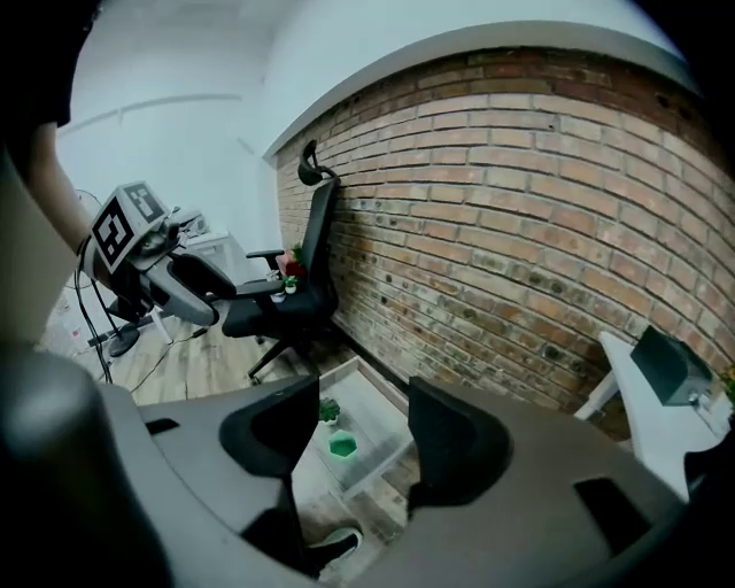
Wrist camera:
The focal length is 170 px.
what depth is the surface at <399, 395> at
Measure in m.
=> 0.49 meters, roughly.
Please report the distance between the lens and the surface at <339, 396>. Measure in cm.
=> The depth is 53 centimeters.
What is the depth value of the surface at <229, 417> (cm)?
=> Somewhere near 4 centimeters.
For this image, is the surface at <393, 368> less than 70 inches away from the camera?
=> Yes.
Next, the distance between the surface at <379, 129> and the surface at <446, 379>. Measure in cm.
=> 108 centimeters or so.
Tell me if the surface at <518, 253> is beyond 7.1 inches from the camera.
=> Yes.
